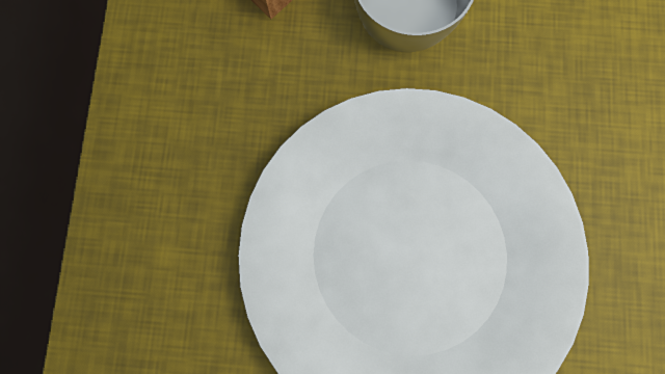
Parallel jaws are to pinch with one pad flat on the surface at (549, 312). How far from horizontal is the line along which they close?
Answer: around 74 degrees
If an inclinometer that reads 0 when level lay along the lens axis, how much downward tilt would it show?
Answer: around 80 degrees
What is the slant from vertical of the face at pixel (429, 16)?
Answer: around 90 degrees
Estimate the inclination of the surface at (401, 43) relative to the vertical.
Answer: around 8 degrees
